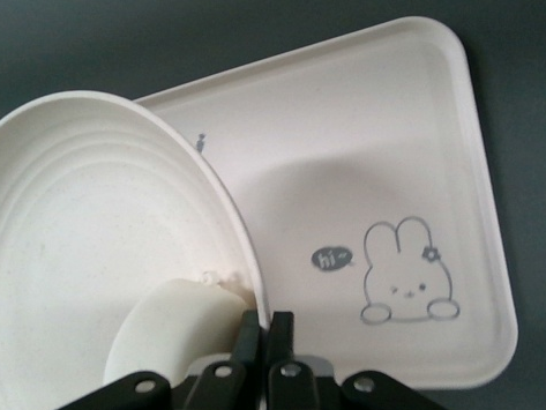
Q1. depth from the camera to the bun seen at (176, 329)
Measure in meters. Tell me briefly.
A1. 0.167 m from the camera.

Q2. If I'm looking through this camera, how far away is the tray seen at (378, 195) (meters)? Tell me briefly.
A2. About 0.279 m from the camera.

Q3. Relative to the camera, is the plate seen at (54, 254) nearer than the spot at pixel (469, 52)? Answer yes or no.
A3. Yes

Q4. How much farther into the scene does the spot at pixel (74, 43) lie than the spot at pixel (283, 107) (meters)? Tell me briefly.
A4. Around 0.087 m, I think.

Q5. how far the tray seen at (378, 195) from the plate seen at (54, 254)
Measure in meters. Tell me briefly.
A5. Close to 0.184 m.

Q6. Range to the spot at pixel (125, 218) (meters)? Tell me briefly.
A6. 0.208 m, roughly.

